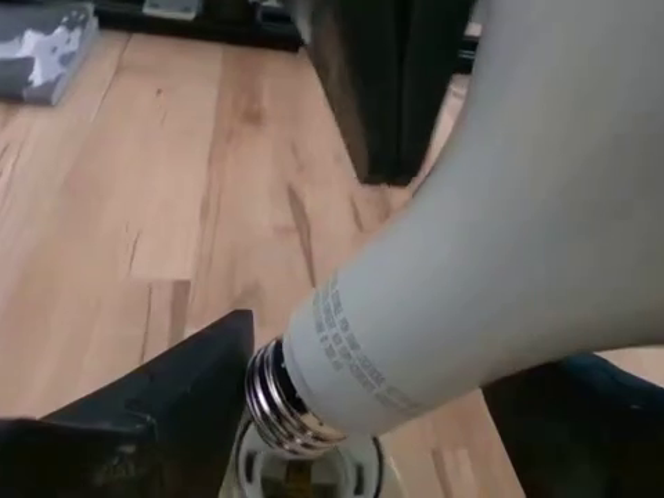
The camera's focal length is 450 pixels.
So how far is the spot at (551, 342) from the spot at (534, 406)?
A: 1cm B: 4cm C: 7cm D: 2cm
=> D
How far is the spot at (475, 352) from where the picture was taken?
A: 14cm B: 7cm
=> B
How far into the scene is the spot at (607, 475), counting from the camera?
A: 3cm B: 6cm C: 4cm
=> B
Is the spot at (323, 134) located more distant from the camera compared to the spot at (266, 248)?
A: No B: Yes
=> B
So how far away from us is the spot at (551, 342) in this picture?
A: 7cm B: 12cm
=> A
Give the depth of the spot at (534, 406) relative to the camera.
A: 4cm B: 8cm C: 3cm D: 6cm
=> B
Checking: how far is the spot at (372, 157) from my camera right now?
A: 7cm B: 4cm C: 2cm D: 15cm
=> A
